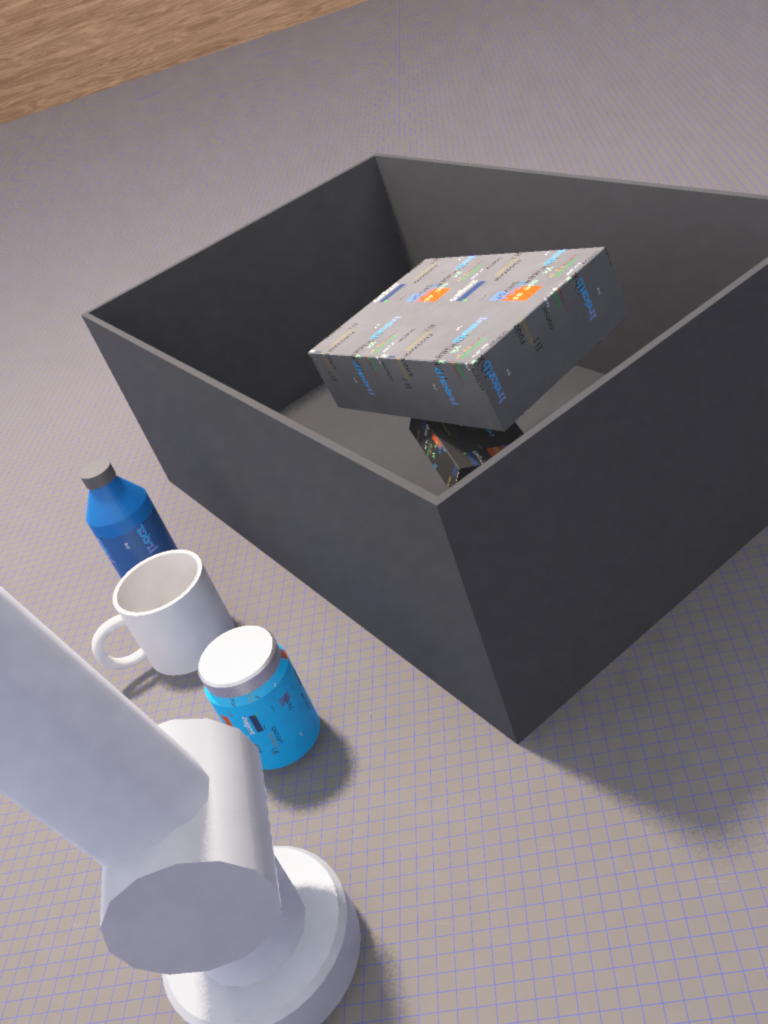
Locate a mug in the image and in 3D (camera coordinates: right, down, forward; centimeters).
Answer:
(172, 624), at (-17.9, 9.5, 82.8)

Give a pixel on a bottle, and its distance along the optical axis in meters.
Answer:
(123, 518), 0.900 meters

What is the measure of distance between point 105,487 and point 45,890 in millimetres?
351

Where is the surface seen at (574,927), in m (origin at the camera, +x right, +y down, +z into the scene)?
(0.112, 0.245, 0.576)

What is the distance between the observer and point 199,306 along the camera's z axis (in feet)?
3.547

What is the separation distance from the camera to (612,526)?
0.671 metres

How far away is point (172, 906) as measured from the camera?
49.5cm

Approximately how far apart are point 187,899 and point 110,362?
0.670m

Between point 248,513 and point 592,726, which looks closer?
point 592,726

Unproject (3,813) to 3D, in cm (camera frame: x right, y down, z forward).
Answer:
(-30.9, 24.5, 79.2)

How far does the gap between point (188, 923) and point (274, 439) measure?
355 mm

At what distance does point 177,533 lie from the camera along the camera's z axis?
104.5 cm

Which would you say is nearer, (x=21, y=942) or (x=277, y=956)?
(x=277, y=956)

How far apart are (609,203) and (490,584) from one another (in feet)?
1.457

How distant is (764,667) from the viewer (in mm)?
681

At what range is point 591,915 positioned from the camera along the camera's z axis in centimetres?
57.8

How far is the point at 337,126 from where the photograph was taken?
7.105 feet

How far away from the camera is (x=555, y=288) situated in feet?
2.359

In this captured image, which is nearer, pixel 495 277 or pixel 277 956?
pixel 277 956
